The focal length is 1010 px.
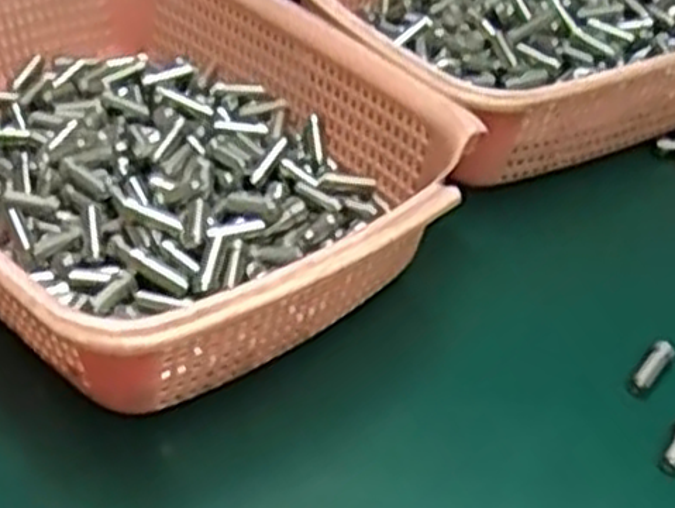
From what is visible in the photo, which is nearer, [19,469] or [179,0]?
[19,469]

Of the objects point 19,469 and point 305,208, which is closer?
point 19,469

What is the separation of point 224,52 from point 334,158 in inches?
3.65

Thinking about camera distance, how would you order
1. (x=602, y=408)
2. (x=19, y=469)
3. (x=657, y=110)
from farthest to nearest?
(x=657, y=110) → (x=602, y=408) → (x=19, y=469)

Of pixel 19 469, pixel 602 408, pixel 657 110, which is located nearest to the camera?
pixel 19 469

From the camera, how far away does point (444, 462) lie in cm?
38.6

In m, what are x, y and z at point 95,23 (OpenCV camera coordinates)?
(-0.140, -0.133, 0.578)

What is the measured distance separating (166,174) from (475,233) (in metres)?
0.149

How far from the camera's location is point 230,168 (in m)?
0.473

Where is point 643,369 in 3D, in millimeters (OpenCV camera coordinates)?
(128, 48, 432)

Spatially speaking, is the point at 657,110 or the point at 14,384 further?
the point at 657,110

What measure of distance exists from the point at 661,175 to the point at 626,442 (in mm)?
196

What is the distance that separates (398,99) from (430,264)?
3.16 inches

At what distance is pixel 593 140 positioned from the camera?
1.747 ft

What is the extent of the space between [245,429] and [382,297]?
0.316 feet

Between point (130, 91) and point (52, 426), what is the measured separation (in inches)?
8.43

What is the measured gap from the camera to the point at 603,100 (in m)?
0.507

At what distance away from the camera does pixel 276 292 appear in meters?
0.351

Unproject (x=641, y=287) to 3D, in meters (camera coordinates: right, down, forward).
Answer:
(0.140, 0.015, 0.473)

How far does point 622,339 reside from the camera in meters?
0.443

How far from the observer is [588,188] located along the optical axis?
1.756ft

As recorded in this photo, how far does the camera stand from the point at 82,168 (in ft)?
1.503

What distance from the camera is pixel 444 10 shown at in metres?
0.588
